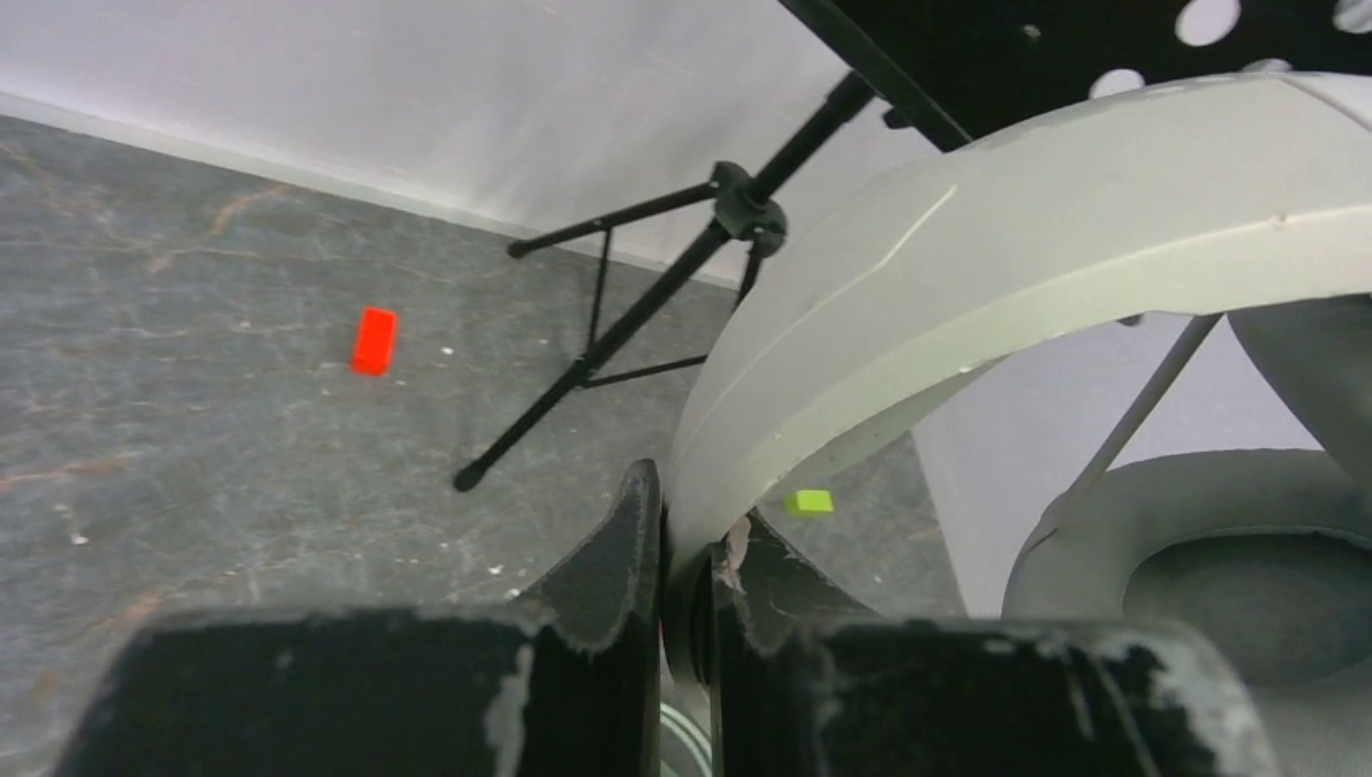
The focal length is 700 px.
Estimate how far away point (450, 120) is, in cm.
63.0
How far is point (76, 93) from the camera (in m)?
0.543
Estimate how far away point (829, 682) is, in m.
0.032
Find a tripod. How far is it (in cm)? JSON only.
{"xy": [749, 219], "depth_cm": 47.3}
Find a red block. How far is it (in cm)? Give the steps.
Position in the image: (379, 322)
Endpoints: (368, 374), (381, 309)
Size in the image = √((381 − 368)² + (374 − 309)²) = 66 px
Actual size ≈ 5.6 cm
Depth = focal length × actual size / size in the image = 700 × 5.6 / 66 = 59.4 cm
